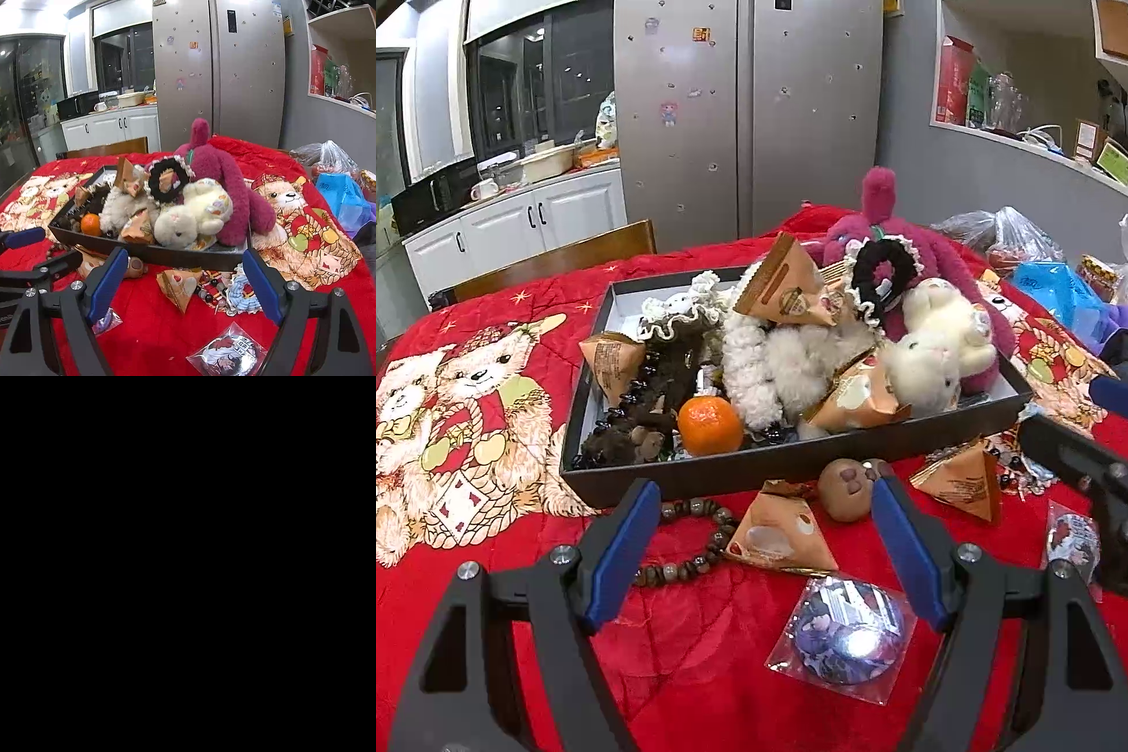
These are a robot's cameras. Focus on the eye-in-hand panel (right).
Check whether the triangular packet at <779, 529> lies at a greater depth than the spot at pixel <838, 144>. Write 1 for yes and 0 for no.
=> 0
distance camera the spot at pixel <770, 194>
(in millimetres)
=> around 1128 millimetres
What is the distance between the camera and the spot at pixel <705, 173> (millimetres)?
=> around 1044 millimetres
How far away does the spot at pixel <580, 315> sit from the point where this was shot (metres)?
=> around 0.349 metres
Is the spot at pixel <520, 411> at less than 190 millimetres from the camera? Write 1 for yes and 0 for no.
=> 0
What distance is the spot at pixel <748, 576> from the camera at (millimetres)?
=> around 159 millimetres
